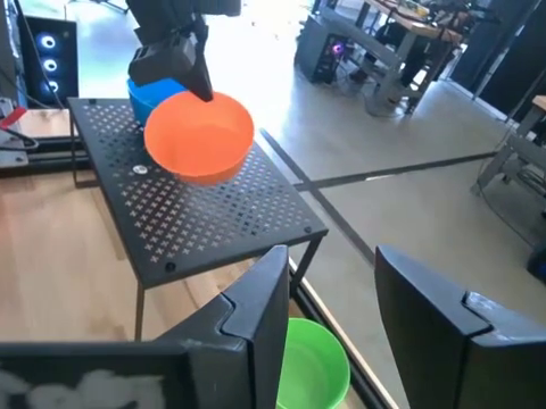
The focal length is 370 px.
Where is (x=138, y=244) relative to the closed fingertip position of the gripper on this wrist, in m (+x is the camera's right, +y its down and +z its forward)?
(-0.151, 0.022, 0.268)

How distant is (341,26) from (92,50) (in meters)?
2.142

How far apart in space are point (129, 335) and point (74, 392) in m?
0.472

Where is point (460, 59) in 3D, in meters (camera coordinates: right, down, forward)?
(2.472, -1.916, 4.640)

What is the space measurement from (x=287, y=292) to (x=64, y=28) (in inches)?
89.41

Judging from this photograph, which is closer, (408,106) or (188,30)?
(188,30)

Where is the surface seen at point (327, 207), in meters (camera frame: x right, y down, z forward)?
(0.324, 0.016, 2.169)

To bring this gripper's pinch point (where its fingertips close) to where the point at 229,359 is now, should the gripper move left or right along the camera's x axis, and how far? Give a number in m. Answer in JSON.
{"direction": "left", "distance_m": 0.026}

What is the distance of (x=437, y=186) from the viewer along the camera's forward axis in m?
2.764

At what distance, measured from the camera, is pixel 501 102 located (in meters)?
4.397

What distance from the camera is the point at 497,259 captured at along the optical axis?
2251 mm

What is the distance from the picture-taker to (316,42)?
358.9cm

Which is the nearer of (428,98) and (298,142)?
(298,142)

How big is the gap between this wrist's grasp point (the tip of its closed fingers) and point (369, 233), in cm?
206.4

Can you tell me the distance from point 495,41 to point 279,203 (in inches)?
198.86

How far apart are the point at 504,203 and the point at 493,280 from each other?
3.379ft

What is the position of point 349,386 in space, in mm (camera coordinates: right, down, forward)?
(102, 240, 479)

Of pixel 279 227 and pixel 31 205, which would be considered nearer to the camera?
pixel 279 227

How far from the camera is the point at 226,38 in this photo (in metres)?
3.899

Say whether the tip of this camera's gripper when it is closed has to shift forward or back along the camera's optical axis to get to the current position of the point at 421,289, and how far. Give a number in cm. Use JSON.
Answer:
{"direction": "back", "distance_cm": 3.2}

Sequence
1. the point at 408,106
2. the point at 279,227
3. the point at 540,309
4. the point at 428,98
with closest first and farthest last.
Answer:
the point at 279,227 → the point at 540,309 → the point at 408,106 → the point at 428,98

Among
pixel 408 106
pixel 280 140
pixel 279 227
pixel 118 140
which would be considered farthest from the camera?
pixel 408 106

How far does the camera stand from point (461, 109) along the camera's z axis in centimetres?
442.7

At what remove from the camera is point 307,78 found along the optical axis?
3.689m

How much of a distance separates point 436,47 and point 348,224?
233.6cm

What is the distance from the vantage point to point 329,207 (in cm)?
217.3

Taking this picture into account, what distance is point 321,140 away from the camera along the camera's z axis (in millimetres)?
2791
